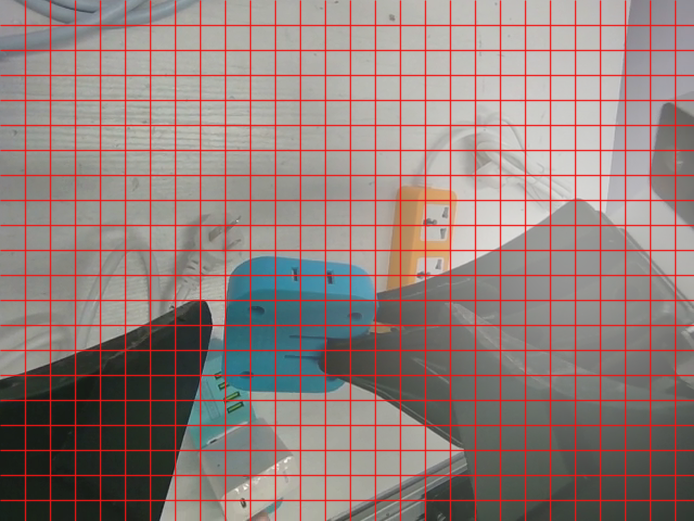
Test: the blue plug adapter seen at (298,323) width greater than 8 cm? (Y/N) N
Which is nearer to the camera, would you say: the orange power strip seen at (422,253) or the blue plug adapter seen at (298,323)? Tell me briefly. The blue plug adapter is in front.
